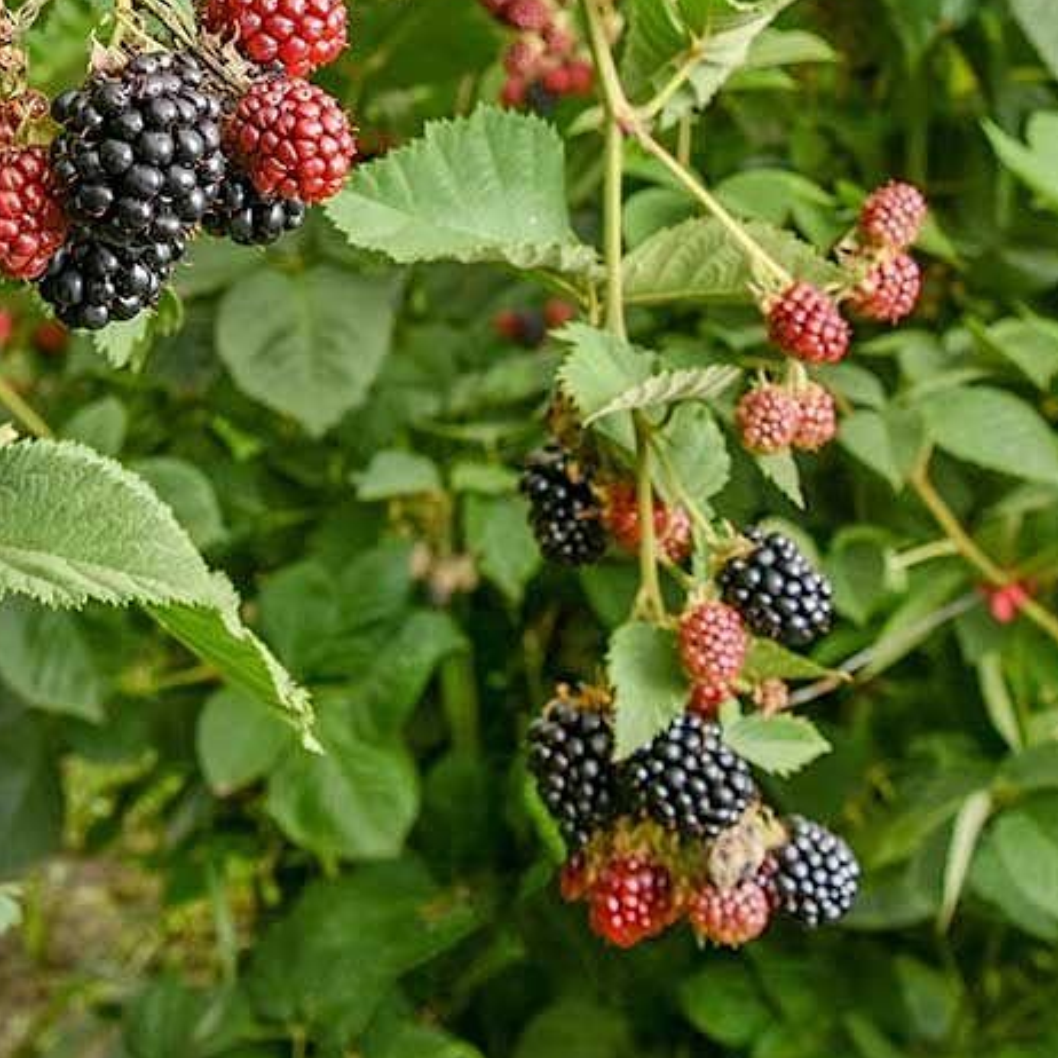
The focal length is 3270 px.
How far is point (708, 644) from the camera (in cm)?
51.3
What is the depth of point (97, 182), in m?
0.41
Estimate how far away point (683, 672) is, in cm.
52.1
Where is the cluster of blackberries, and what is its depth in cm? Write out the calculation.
Position in the image: (678, 832)
Edge pixels: (527, 749), (839, 919)
Apparent size = √((839 − 527)² + (919 − 749)²) = 355 px
True size ≈ 5.9 cm
Distance from the camera = focal length × true size ÷ apparent size = 3270 × 5.9 ÷ 355 = 54.3 cm
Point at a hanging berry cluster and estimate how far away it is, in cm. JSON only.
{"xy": [131, 101], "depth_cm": 40.4}
